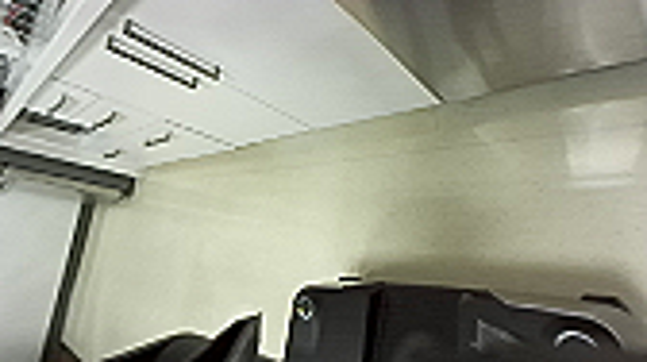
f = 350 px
**What's the depth to the spot at pixel (425, 248)? I need it in cm. A rough figure will do.**
99

**What's the depth to the spot at pixel (290, 217)? I need it in cm. A rough figure will do.**
141

**What's the depth to the spot at pixel (132, 271)? I need it in cm. A rough figure will do.**
231

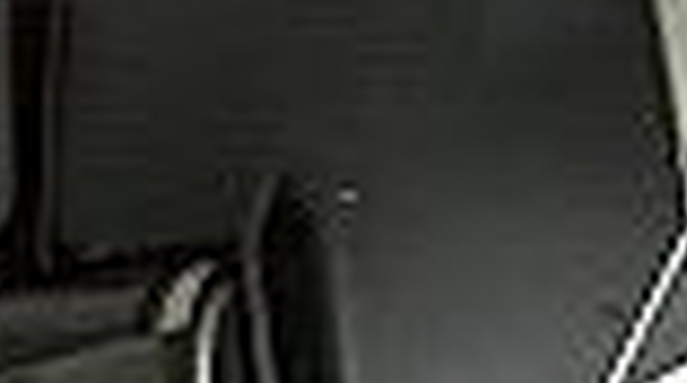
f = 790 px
**What's the depth to the spot at pixel (656, 187)? I need it in cm. A rough figure will do.**
41

**What's the depth to the spot at pixel (39, 282)? I need it in cm. A rough figure will do.**
45

**What's the depth to the spot at pixel (430, 256)? I need it in cm. A rough figure will do.**
43

